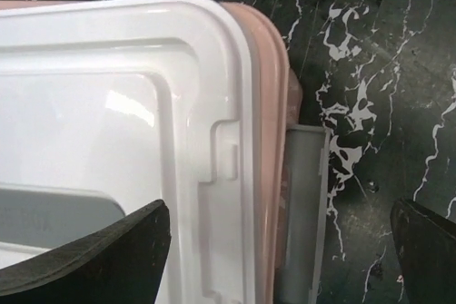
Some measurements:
Q: How far forward must the end effector still travel before its fingertips come level with the lid @ (81, 97)? Measure in cm.
A: 6.6
Q: Which way must you shift to be aligned with the lid @ (81, 97): left or right?
A: left
Q: How far from the tips of my gripper is the grey latch @ (298, 276)? Measure in cm.
A: 8.0
